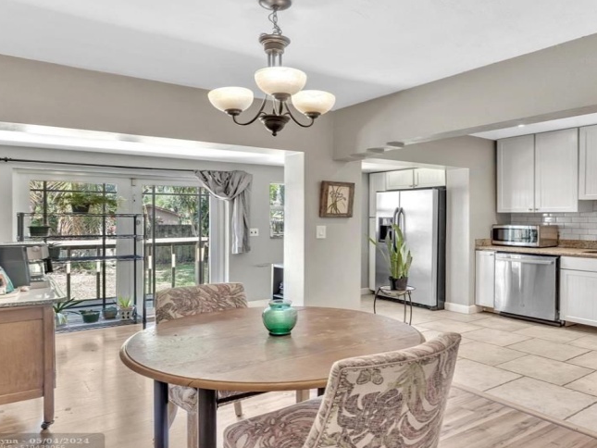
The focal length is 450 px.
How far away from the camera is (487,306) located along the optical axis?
524 cm

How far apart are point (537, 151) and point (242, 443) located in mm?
4783

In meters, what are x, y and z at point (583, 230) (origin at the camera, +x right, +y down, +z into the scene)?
(3.27, 0.08, 4.88)

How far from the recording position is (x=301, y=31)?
7.25 feet

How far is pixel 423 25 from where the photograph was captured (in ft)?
6.92

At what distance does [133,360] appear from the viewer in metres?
1.58

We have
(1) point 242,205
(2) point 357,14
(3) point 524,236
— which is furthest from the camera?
(1) point 242,205

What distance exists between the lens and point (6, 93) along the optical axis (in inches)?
107

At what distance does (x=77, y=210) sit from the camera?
5.17 meters

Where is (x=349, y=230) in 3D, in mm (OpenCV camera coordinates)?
(463, 54, 3994)

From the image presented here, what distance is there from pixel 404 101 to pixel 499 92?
0.76 meters

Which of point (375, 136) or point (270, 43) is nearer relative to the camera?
point (270, 43)

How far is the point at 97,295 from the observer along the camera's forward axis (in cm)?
552

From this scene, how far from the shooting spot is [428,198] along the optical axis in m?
5.56

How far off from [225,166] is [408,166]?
243 cm

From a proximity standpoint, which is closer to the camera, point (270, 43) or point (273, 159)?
point (270, 43)

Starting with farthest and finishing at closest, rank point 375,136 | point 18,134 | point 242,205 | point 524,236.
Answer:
1. point 242,205
2. point 524,236
3. point 18,134
4. point 375,136

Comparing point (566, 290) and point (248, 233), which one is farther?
point (248, 233)

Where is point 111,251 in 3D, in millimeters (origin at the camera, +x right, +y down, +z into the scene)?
(-2221, 326, 5583)

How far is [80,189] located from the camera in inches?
212

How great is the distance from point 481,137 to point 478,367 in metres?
2.95

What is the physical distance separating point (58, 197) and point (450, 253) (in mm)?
4638

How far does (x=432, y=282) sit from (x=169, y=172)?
11.8 feet
